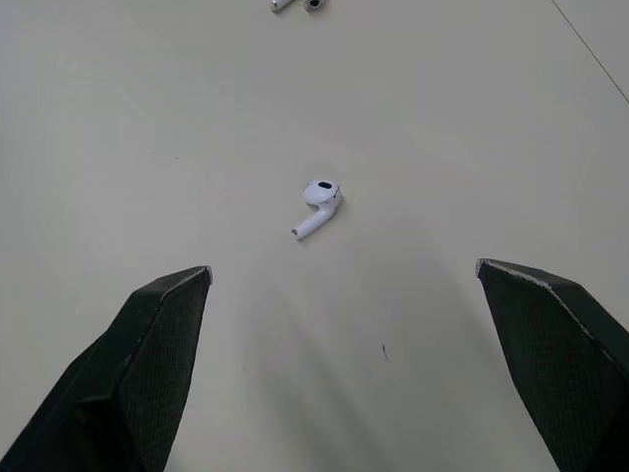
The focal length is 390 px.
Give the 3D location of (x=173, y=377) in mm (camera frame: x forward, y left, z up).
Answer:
(75, 27, -27)

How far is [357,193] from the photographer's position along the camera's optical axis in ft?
0.598

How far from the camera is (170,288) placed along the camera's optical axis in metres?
0.079

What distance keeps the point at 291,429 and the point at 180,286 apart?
10.4cm

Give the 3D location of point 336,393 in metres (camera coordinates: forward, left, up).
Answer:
(0.162, -0.009, -0.066)

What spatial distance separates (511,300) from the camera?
0.283 ft

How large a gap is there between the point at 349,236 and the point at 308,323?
43mm

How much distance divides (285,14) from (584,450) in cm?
21.8

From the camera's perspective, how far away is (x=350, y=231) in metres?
0.178

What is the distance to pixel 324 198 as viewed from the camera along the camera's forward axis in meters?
0.176

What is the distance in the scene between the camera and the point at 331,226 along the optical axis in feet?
0.585

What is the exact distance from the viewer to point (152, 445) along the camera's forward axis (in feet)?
0.216

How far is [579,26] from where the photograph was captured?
21.5 cm

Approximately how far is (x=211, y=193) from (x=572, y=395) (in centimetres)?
15.5

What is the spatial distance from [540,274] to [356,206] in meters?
0.106

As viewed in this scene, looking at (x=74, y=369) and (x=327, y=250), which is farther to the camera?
(x=327, y=250)

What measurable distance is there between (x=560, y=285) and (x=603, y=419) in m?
0.024

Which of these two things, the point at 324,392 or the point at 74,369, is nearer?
the point at 74,369

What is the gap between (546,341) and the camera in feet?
0.241

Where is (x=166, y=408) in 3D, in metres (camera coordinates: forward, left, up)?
(0.072, 0.028, -0.032)

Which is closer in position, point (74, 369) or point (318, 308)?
point (74, 369)
